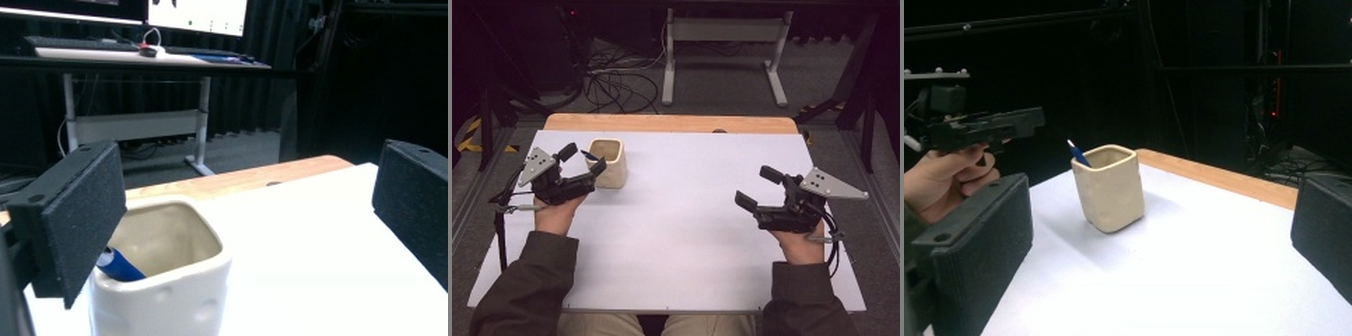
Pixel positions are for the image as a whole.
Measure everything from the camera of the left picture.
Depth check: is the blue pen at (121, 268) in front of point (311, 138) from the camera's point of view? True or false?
true

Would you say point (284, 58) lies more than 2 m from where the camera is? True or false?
true

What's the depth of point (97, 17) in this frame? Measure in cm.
It's about 137.0 cm away.

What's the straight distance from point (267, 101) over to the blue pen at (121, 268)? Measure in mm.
Looks like 2649 mm.

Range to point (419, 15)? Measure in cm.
110.0 cm or so.

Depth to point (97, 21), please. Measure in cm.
About 137.5 cm from the camera.

